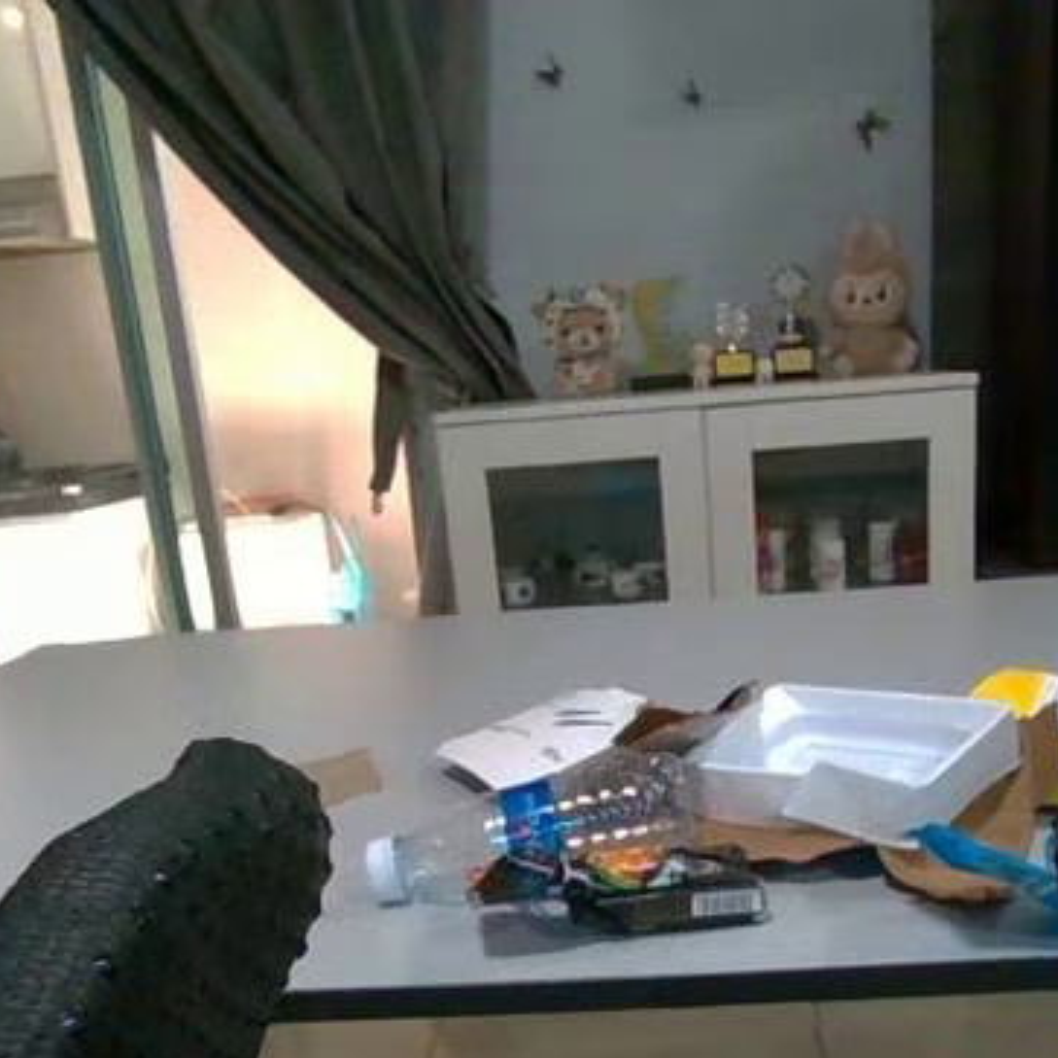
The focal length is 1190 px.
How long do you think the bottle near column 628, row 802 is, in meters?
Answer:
0.147
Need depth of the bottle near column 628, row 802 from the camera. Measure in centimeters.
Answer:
51.7
